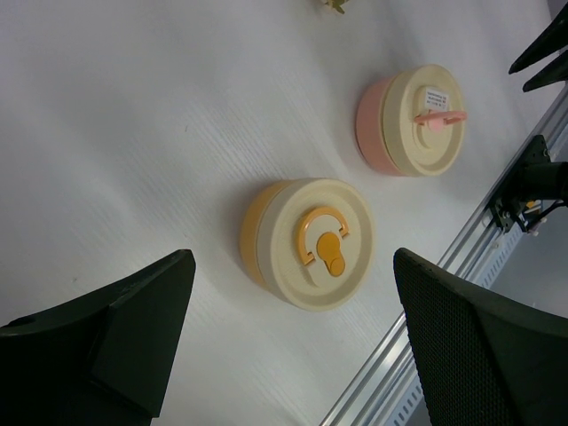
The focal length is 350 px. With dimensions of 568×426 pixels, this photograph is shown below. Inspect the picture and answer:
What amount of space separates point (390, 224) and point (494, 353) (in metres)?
0.369

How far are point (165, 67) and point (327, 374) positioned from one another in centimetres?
35.2

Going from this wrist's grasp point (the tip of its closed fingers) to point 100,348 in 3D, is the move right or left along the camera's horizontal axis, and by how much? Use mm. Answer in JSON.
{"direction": "left", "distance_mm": 45}

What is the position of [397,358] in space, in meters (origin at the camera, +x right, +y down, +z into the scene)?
(0.143, 0.191, 0.454)

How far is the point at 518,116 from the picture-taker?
0.588m

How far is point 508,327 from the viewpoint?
6.9 centimetres

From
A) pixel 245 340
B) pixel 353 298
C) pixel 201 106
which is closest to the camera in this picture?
pixel 201 106

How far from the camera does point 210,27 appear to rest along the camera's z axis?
0.966 ft

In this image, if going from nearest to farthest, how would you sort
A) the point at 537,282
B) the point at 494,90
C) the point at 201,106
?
the point at 201,106 → the point at 494,90 → the point at 537,282

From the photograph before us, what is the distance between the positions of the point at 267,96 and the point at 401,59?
0.201 m

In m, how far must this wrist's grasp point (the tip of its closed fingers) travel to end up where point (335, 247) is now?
0.157

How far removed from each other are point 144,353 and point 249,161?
238 millimetres

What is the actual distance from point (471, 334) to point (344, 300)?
0.767ft

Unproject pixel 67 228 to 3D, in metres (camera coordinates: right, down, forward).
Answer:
(-0.160, 0.011, 0.248)

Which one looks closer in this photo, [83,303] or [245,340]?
[83,303]

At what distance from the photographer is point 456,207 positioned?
1.663 feet

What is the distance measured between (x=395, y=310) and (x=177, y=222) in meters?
0.303

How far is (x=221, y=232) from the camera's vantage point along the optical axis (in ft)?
1.024

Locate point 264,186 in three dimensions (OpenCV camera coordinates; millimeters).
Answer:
(-23, -26, 334)

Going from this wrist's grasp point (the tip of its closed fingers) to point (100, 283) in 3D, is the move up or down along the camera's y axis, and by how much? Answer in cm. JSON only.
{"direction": "down", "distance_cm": 3.4}

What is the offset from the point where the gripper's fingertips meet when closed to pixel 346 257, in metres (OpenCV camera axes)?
(0.051, 0.021, 0.163)

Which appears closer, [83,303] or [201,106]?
[83,303]

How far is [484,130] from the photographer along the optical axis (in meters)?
0.533

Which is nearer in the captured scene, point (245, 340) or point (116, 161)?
point (116, 161)

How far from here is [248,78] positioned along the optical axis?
1.039 ft

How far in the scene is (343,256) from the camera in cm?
31.0

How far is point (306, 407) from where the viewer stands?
380 millimetres
